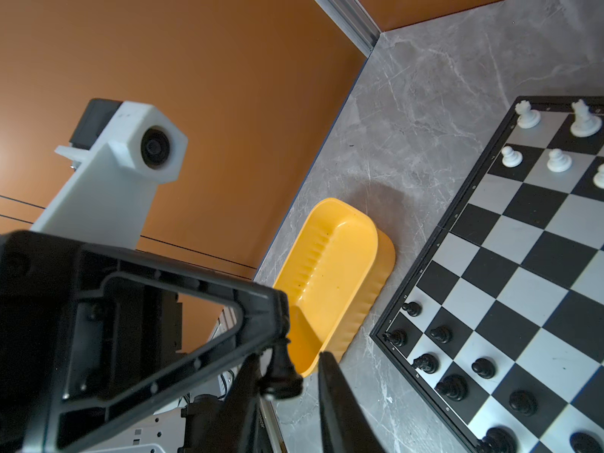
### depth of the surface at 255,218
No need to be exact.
It's roughly 674 mm from the lens.

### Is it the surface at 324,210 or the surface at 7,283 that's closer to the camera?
The surface at 7,283 is closer.

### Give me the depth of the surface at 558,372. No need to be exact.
It's roughly 216 mm from the lens.

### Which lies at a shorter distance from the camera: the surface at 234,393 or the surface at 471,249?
Pretty sure it's the surface at 234,393.

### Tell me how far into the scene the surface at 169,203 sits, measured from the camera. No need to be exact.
I'd estimate 568 mm.

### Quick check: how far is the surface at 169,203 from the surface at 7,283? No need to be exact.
Roughly 543 mm in a straight line.

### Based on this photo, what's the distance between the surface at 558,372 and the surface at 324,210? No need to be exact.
Somewhere around 310 mm.

